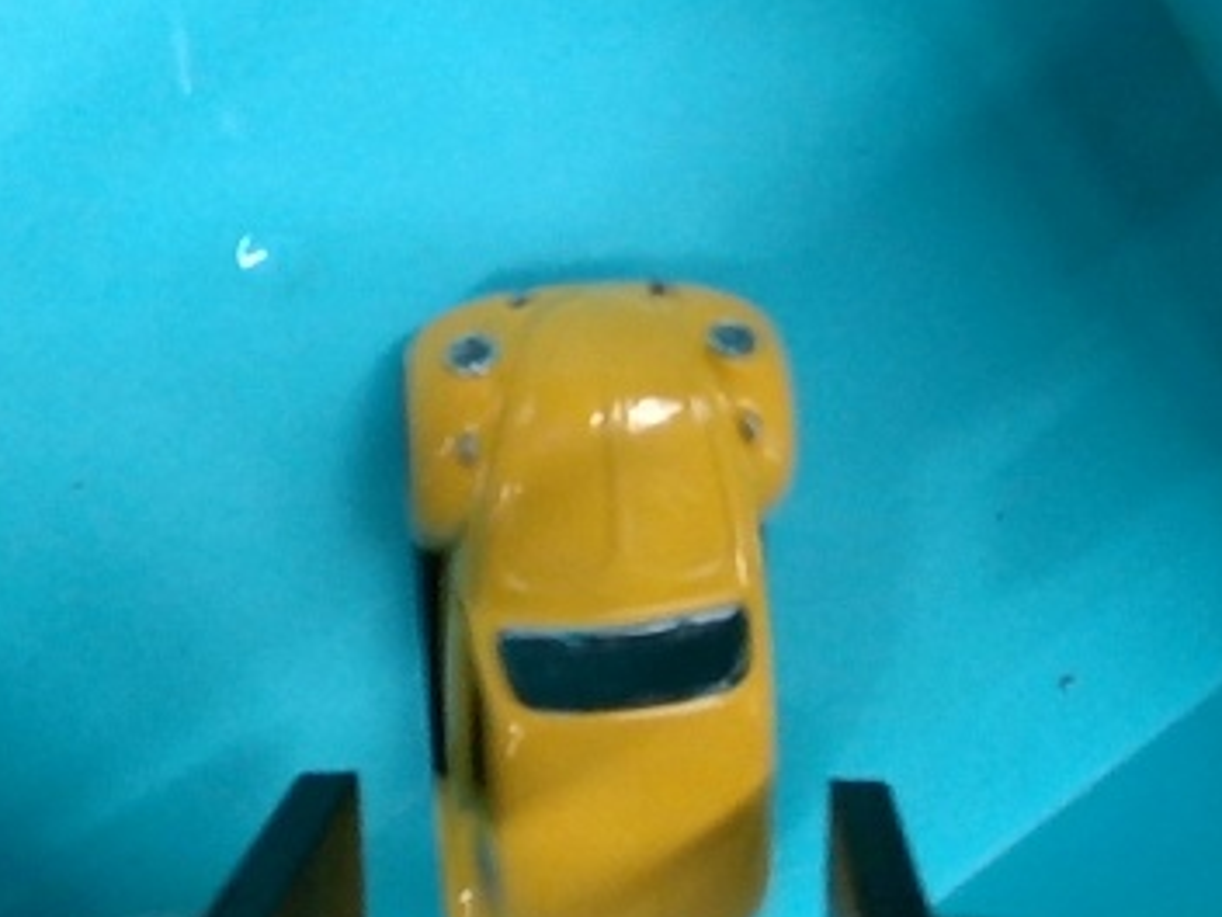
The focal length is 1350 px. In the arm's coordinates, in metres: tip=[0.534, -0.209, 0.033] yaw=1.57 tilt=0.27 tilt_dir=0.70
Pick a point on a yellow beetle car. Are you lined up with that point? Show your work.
Yellow beetle car: at (602, 651)
Going straight down, the gripper lands at: (600, 849)
Gap right in the image: about 0.001 m
Gap up in the image: about 0.027 m
Image right, in the arm's axes = (cos(yaw), sin(yaw)) = (cos(1.57), sin(1.57)) = (0.001, 1.000)
Image up, in the arm's axes = (-sin(yaw), cos(yaw)) = (-1.000, 0.001)
Move = gap right * image right + gap up * image up = 0.001 * (0.001, 1.000) + 0.027 * (-1.000, 0.001) = (-0.027, 0.001) m
New position = tip + move = (0.534, -0.209) + (-0.027, 0.001) = (0.507, -0.208) m
Length of the move = sqrt((-0.027)^2 + 0.001^2) = 0.027 m
Lined up (within 0.02 m)? 0.027 >= 0.02, so no
